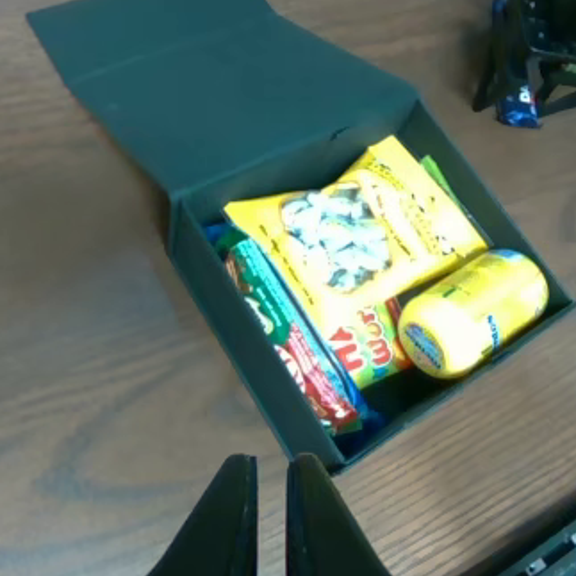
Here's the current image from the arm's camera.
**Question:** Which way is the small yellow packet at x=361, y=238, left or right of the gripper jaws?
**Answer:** Right.

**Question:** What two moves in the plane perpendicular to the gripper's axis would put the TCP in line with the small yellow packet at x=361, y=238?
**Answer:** Right by 6.3 cm, down by 7.8 cm.

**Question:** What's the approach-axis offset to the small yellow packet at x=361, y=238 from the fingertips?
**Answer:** 29.7 cm.

